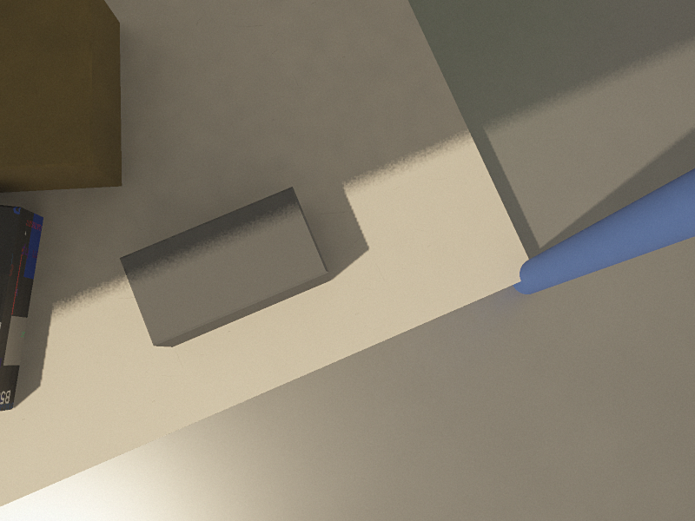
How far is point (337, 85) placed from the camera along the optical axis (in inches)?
11.86

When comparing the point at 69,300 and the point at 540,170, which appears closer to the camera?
the point at 69,300

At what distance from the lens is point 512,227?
0.29 meters

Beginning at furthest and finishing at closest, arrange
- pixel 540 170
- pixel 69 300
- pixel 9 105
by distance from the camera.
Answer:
1. pixel 540 170
2. pixel 69 300
3. pixel 9 105

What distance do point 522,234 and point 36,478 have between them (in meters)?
0.21

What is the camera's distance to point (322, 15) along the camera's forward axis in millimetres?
305

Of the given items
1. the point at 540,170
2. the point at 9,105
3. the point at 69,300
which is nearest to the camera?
the point at 9,105

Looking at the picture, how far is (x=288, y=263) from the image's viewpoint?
262 mm

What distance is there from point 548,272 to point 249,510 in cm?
15.0

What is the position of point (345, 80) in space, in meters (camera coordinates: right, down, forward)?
(-0.001, -0.074, 0.301)

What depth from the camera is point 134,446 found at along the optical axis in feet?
0.93

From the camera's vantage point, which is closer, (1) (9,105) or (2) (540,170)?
(1) (9,105)

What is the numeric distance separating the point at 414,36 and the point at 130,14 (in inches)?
4.64

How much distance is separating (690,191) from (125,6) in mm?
245

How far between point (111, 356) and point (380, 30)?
170mm

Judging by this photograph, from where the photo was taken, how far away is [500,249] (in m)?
0.29

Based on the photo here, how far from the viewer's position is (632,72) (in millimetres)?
317

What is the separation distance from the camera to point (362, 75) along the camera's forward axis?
11.87 inches

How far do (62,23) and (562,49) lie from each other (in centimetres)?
20.2

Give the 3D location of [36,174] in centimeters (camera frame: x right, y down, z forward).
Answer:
(-11.4, -3.2, 27.0)

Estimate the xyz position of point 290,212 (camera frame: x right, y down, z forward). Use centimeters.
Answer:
(-2.0, -1.7, 26.4)

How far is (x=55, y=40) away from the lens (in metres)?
0.27

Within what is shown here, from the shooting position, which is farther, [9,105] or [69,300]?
[69,300]
